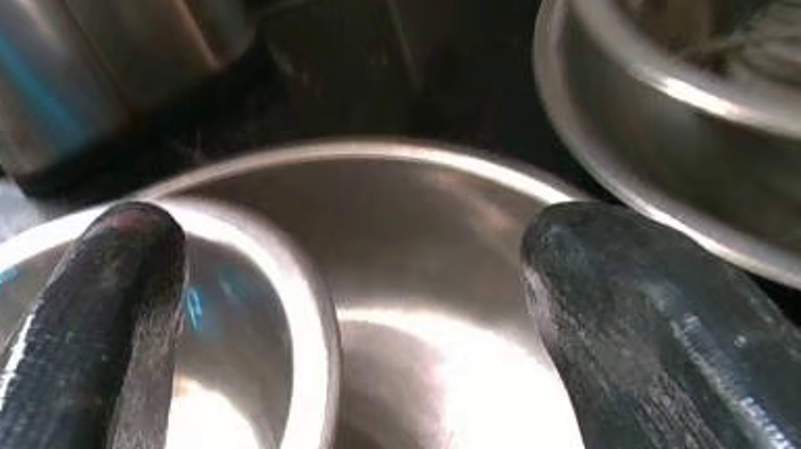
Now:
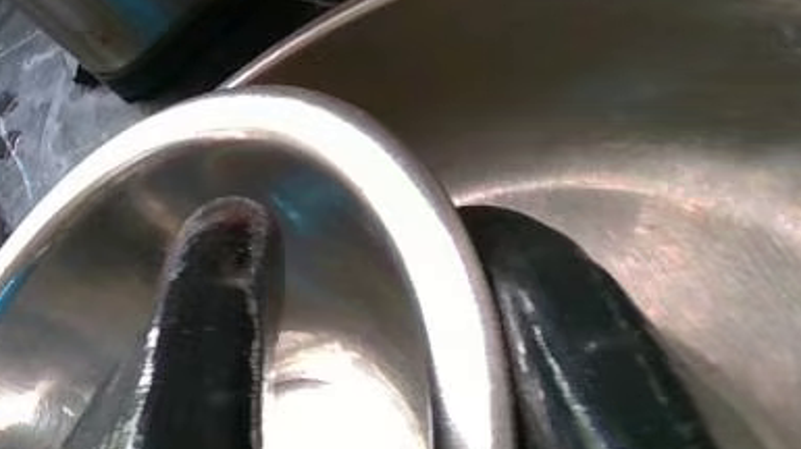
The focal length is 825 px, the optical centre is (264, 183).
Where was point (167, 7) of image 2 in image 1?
[78, 131]
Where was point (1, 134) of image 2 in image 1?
out of view
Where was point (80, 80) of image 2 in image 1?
out of view
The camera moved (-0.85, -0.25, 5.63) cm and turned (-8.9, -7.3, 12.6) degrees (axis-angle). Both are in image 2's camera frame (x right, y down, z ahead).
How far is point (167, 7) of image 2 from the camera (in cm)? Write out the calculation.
Same point in image 1: (78, 131)
Lens distortion: small
Corrected for the turn = (78, 131) rotated by (8.9, 7.3, -12.6) degrees = (162, 34)
Shift in y = 34 - 7 = 27 px
Pixels from centre = 34 - 183 = -149 px
Depth = (focal length × move down - pixels from centre × move ahead) / shift = (825 × (-0.25) - (-149) × 5.63) / 27 = (-206.25 - (-838.87)) / 27 = 632.62 / 27 = 23.4 cm
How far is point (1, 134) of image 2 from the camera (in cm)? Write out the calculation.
Same point in image 1: out of view, so can't triangulate
Depth by eye ≈ 28.9 cm
